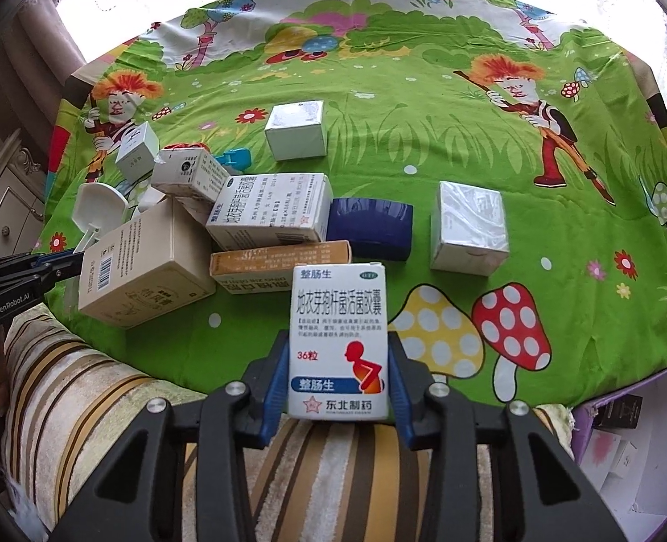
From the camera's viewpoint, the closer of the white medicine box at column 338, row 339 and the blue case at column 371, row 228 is the white medicine box.
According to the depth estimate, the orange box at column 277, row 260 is 142 millimeters from the camera.
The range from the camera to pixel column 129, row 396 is 112 millimeters.
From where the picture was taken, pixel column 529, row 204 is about 170 millimeters away.
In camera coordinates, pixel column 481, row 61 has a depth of 259 millimeters.
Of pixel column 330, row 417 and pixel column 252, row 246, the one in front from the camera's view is pixel column 330, row 417.
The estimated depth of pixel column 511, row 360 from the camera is 129 millimeters.
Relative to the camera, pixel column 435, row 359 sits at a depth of 138 millimeters.
